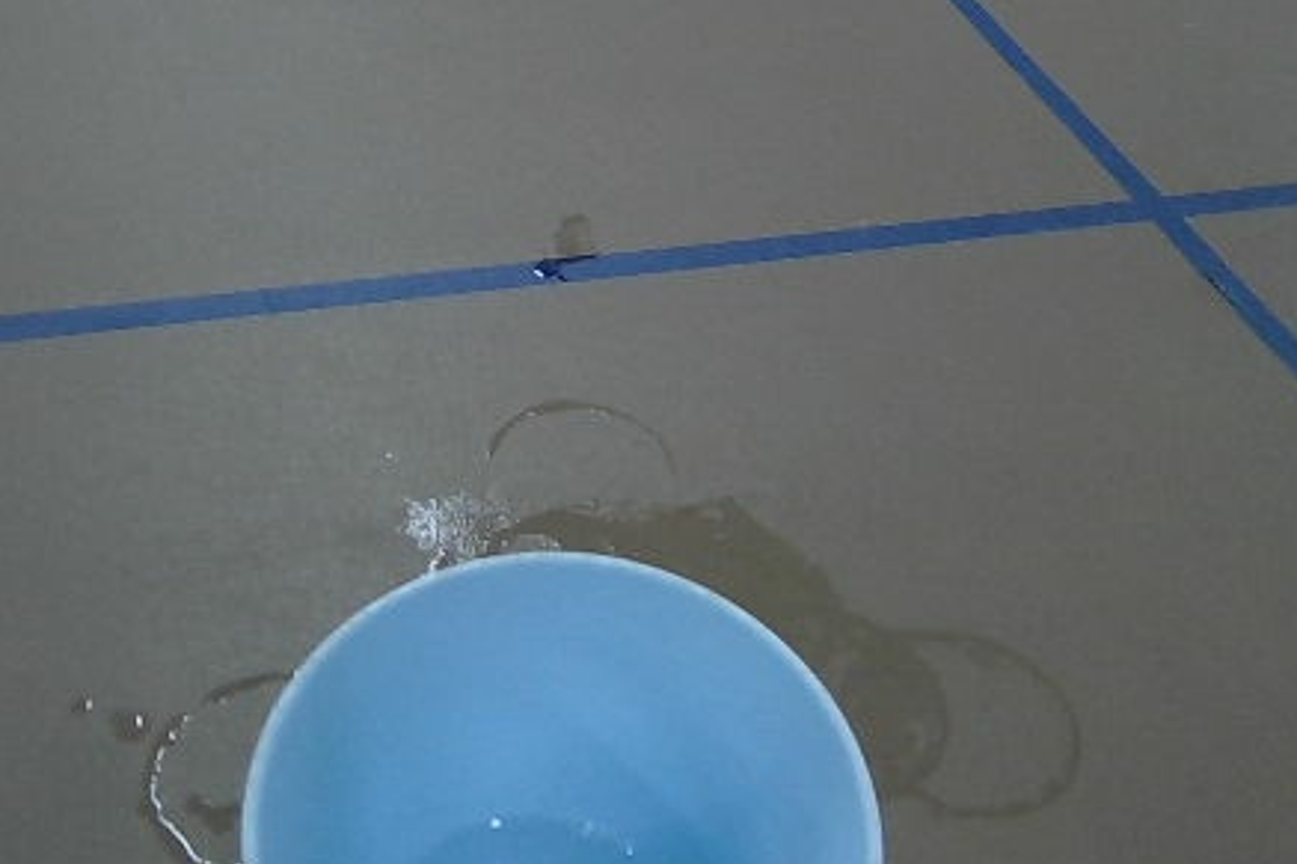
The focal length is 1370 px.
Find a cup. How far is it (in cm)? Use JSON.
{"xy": [562, 823], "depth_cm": 22.4}
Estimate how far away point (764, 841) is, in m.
0.191
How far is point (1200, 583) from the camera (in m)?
0.304
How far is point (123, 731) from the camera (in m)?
0.264
